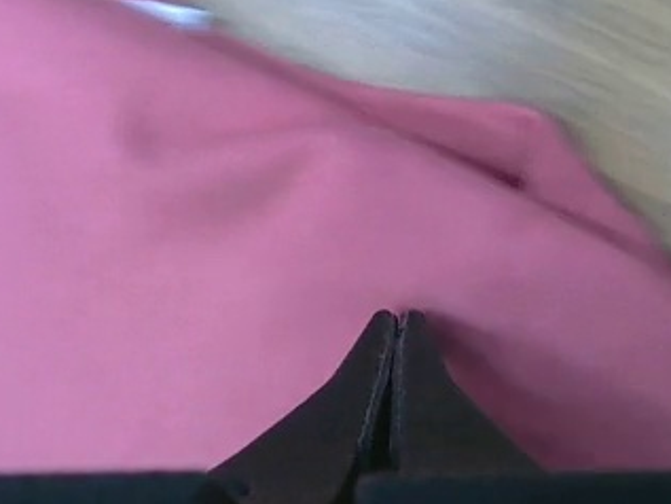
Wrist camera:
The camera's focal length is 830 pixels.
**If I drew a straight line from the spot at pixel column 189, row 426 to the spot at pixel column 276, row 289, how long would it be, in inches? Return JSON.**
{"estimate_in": 1.6}

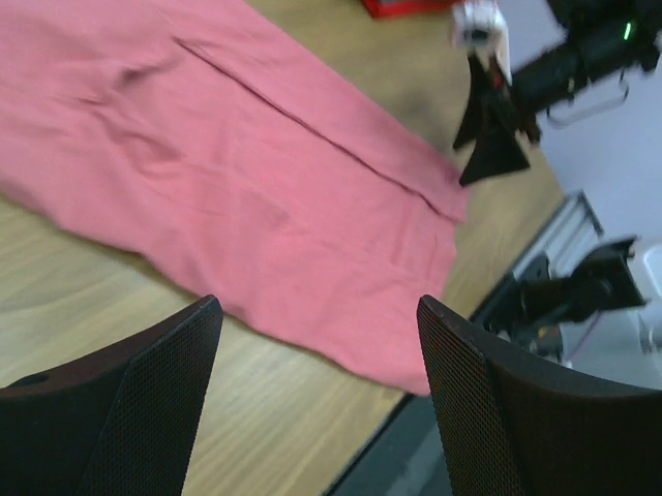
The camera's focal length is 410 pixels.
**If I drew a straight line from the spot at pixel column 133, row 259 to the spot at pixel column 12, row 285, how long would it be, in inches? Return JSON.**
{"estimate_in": 2.8}

